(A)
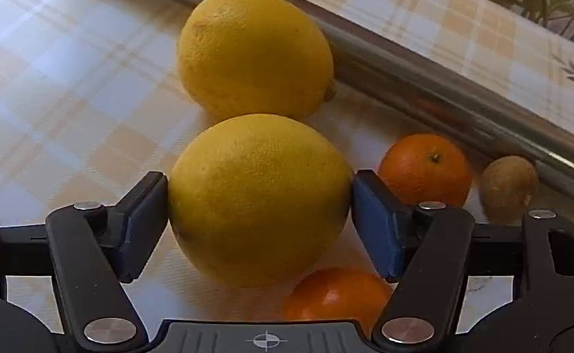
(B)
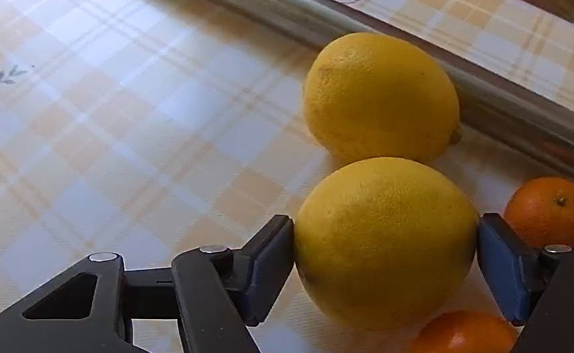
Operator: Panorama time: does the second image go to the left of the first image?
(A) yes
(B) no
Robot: (A)
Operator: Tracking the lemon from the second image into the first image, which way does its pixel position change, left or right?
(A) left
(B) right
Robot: (A)
